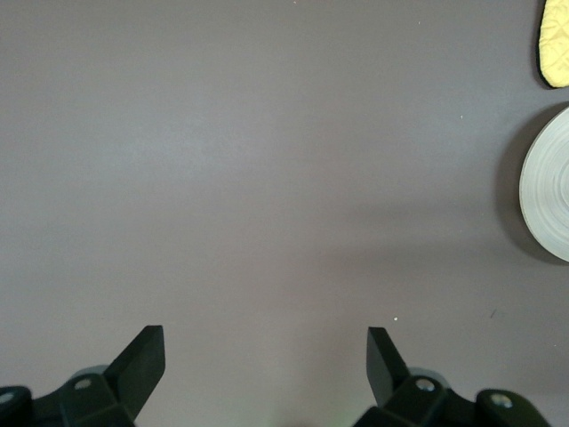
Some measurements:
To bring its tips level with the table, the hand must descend 48.5 cm.
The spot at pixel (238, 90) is 0.0 cm above the table.
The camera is 63.9 cm above the table.
